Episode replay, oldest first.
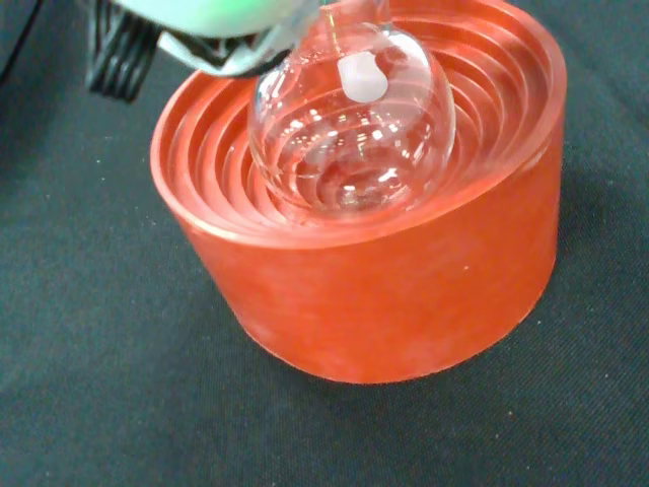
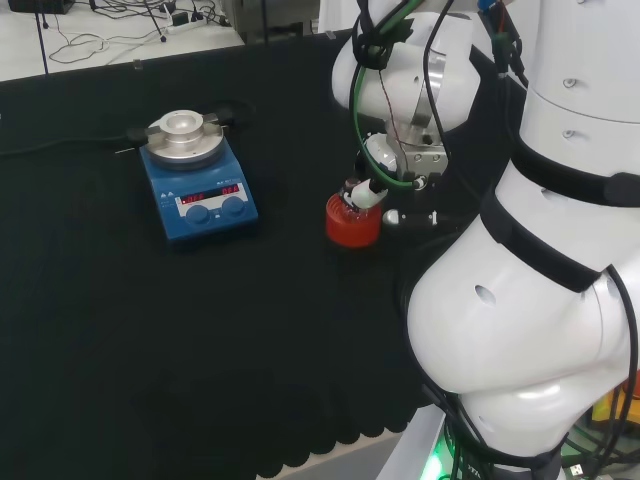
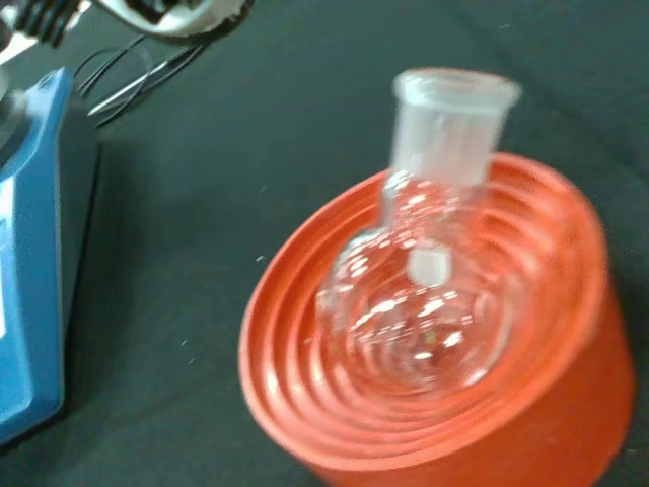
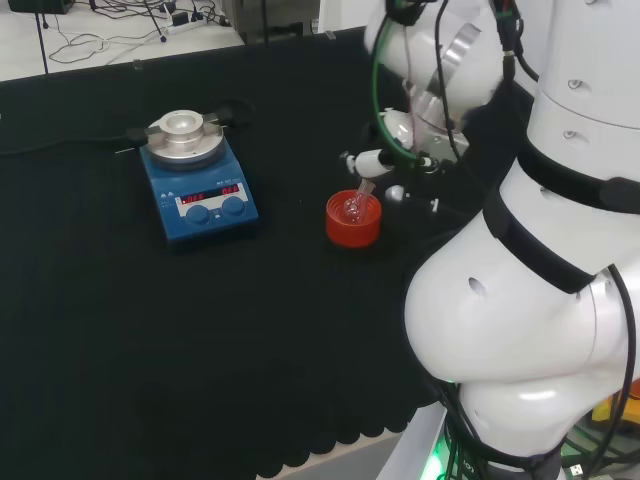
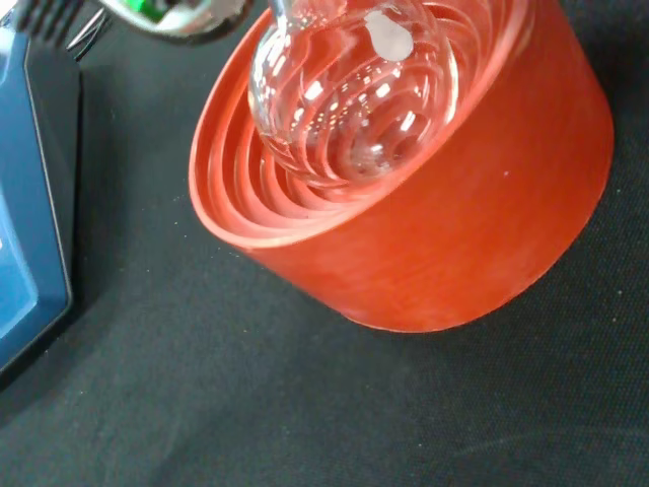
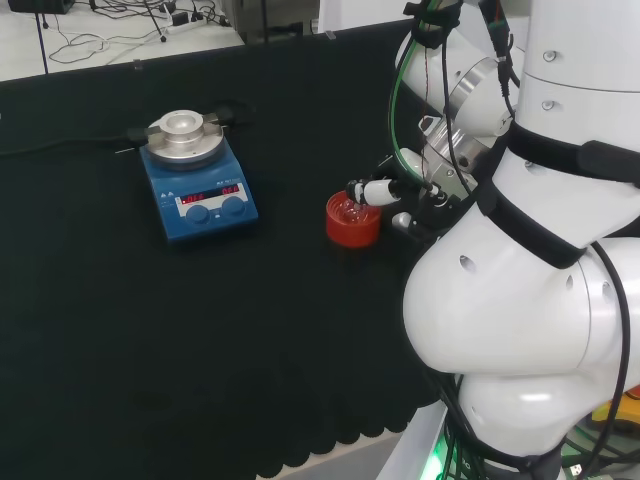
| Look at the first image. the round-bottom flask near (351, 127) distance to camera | 14.0 cm |
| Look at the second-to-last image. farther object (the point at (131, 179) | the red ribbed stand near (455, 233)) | The point at (131, 179) |
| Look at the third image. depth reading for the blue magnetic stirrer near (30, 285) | 27.7 cm |
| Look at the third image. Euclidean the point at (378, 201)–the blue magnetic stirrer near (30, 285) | 17.4 cm |
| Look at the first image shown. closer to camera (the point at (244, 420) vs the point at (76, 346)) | The point at (244, 420) |
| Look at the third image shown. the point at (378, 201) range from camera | 19.0 cm |
